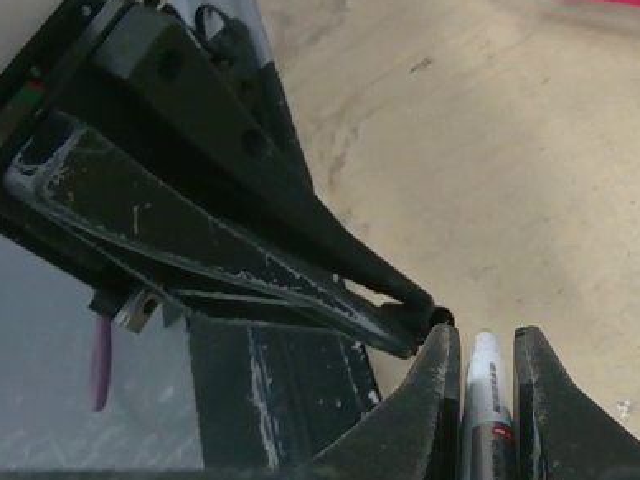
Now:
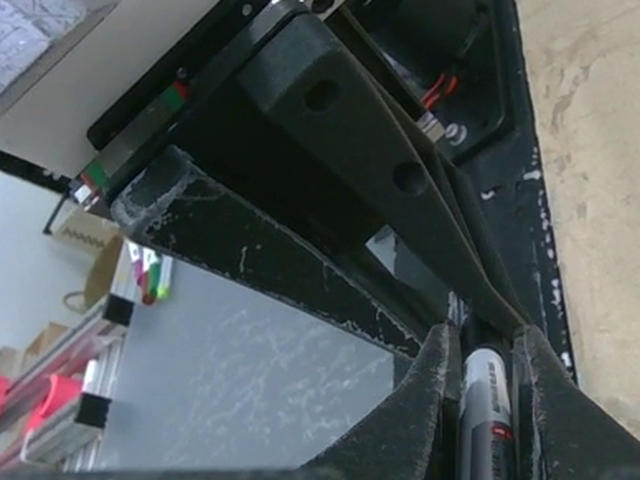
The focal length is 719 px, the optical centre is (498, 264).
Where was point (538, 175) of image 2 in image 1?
hidden
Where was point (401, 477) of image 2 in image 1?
on the gripper
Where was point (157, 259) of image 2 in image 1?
out of view
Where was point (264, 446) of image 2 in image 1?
out of view
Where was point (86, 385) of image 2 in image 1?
out of view
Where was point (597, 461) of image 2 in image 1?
on the gripper
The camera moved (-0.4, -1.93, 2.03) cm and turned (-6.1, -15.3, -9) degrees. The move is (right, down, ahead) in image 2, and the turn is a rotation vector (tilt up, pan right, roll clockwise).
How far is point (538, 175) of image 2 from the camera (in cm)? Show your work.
In image 1: hidden, so can't triangulate
Estimated depth ≈ 37.7 cm
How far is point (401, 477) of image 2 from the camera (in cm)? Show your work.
In image 1: it moves with the camera, so can't triangulate
Estimated depth ≈ 8.5 cm
